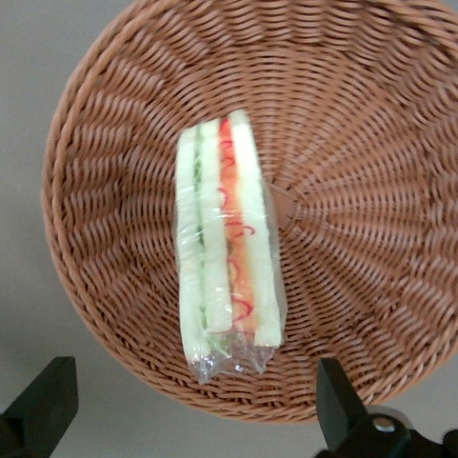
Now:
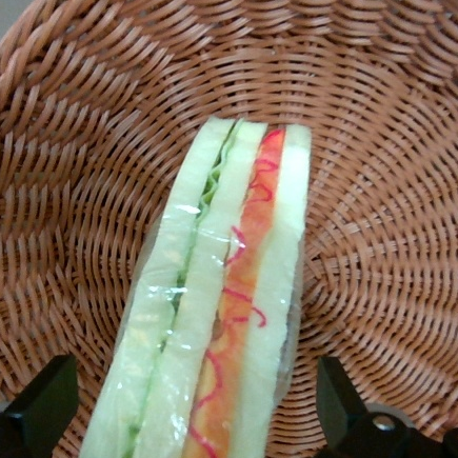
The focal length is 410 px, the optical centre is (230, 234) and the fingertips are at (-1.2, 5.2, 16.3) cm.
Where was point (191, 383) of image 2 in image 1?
[224, 275]
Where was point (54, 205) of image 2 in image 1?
[113, 227]
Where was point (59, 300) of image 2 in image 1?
[142, 287]
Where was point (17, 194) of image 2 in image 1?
[89, 228]
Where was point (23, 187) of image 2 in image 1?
[91, 222]
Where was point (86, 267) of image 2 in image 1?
[149, 258]
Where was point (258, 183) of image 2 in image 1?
[225, 157]
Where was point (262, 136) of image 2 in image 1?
[218, 127]
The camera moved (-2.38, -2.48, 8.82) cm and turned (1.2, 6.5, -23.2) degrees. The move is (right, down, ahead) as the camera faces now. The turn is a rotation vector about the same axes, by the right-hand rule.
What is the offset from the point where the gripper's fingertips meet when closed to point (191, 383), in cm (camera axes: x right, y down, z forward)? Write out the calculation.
Same point in image 1: (224, 275)
Lens distortion: small
With the camera's turn undone = (224, 275) rotated by (-1.2, -6.5, 23.2) degrees = (161, 269)
Disparity in y = 269 - 383 = -114 px
Pixels from centre = 269 - 234 = 35 px
Depth = (focal length × move down - pixels from centre × move ahead) / disparity = (410 × (-2.48) - 35 × 8.82) / (-114) = (-1016.8 - 308.7) / (-114) = -1325.5 / (-114) = 11.6 cm
Right of the camera = (x - centre x) × depth / focal length = (191 - 230) × 11.6 / 410 = -1.1 cm
Down from the camera = (y - centre y) × depth / focal length = (383 - 234) × 11.6 / 410 = 4.2 cm
From the fingertips = (right, down, depth) - fingertips = (-1.1, 4.2, 11.6) - (-1.2, 5.2, 16.3) = (0.1, -1.0, -4.7) cm
Between the fingers? maybe
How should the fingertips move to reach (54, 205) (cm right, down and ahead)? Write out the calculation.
Same point in image 1: (113, 227)
Lens distortion: small
With the camera's turn undone = (113, 227) rotated by (-1.2, -6.5, 23.2) degrees = (73, 178)
Disparity in y = 178 - 205 = -27 px
Pixels from centre = 178 - 234 = -56 px
Depth = (focal length × move down - pixels from centre × move ahead) / disparity = (410 × (-2.48) - (-56) × 8.82) / (-27) = (-1016.8 - (-493.92)) / (-27) = -522.88 / (-27) = 19.4 cm
Right of the camera = (x - centre x) × depth / focal length = (54 - 230) × 19.4 / 410 = -8.3 cm
Down from the camera = (y - centre y) × depth / focal length = (205 - 234) × 19.4 / 410 = -1.4 cm
From the fingertips = (right, down, depth) - fingertips = (-8.3, -1.4, 19.4) - (-1.2, 5.2, 16.3) = (-7.1, -6.6, 3.1) cm
Between the fingers? no
